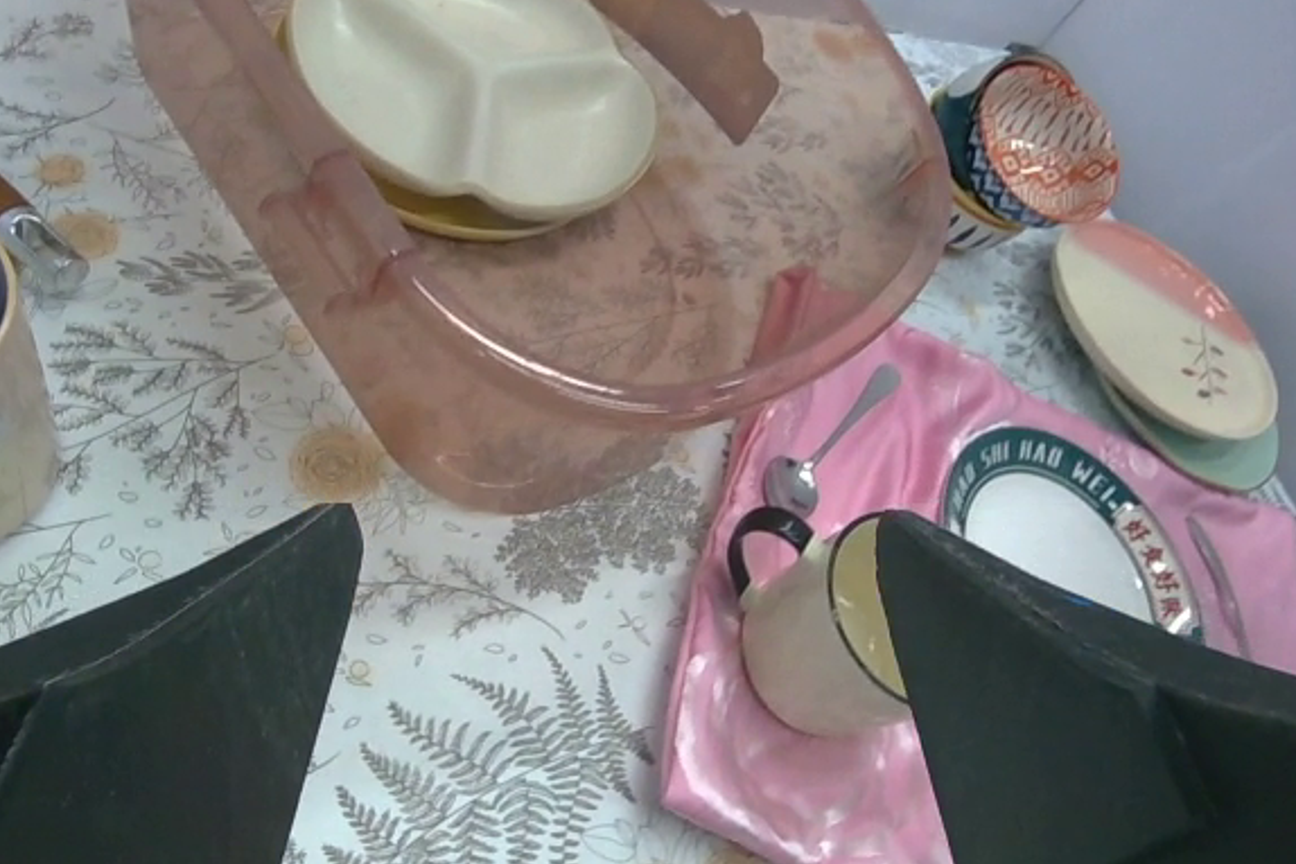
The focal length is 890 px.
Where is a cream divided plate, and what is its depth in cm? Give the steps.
Location: (463, 68)
Edge pixels: (288, 26), (656, 120)
Apparent span = √((656 − 288)² + (120 − 26)²) = 380 px
Actual span ≈ 20.9 cm
Distance from the camera = focal length × actual span ÷ apparent span = 890 × 20.9 ÷ 380 = 49.0 cm
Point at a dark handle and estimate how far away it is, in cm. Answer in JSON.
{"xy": [768, 519], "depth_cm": 39.6}
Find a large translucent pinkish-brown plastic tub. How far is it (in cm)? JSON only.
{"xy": [522, 373], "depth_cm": 27.3}
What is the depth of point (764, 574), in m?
0.439
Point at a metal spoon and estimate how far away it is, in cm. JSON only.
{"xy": [789, 481], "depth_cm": 48.0}
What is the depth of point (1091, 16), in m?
0.860
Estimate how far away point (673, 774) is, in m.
0.366
